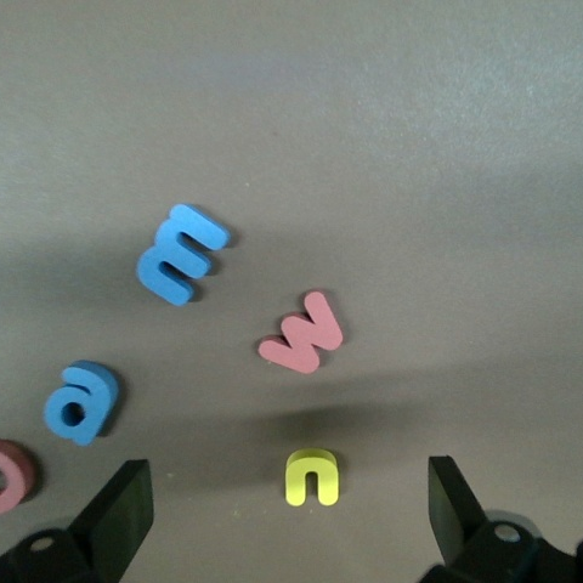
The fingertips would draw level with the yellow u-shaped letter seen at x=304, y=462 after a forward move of 4.0 centimeters.
